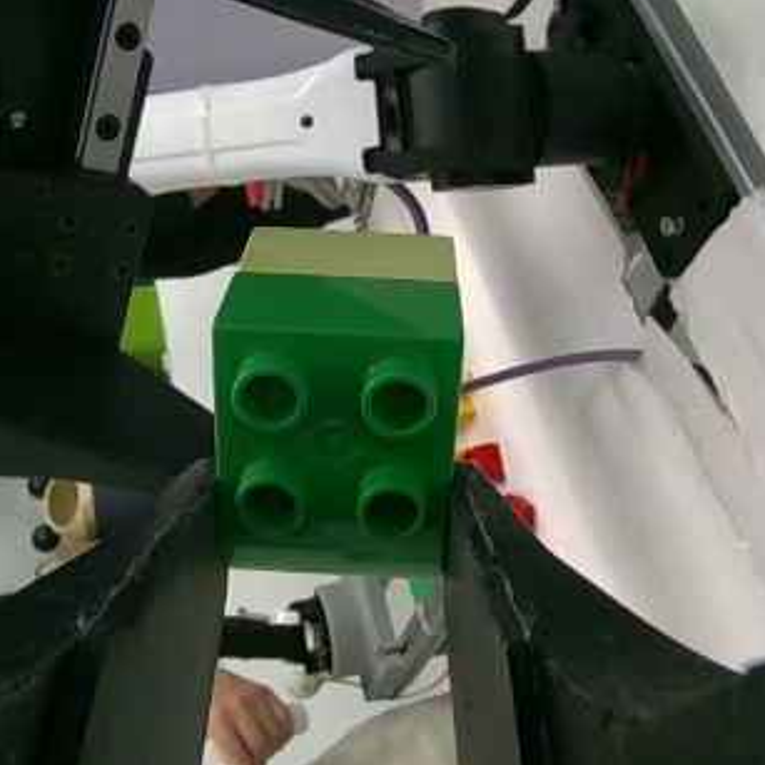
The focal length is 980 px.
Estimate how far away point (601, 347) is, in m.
0.629
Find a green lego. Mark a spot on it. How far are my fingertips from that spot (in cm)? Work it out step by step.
Where the fingertips would meet: at (337, 473), depth ≈ 14.9 cm
Green lego: at (340, 325), depth ≈ 13.1 cm
Forward = object depth - fingertip depth = 13.1 - 14.9 = -1.8 cm
Right of the fingertips ≈ 0.1 cm
Down from the fingertips ≈ -2.2 cm
Distance = sqrt(forward^2 + right^2 + down^2) = sqrt((-1.8)^2 + 0.1^2 + (-2.2)^2) = 2.8 cm
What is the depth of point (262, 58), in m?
0.815
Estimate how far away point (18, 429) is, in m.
0.175
